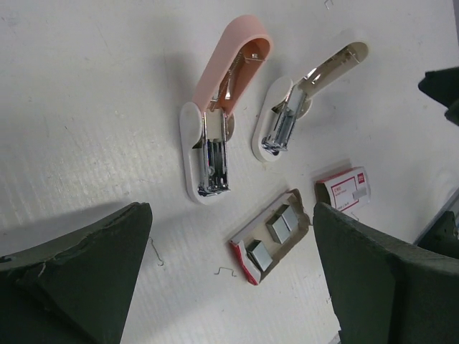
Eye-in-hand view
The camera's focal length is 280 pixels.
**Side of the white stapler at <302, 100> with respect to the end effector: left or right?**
right

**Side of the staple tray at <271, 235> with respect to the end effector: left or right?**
right

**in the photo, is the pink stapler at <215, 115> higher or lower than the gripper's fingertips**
higher

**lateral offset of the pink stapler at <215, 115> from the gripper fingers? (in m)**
left: 0.010

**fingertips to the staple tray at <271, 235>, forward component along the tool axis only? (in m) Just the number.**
0.023

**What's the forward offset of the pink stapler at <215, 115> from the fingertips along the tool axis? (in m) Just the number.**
0.056

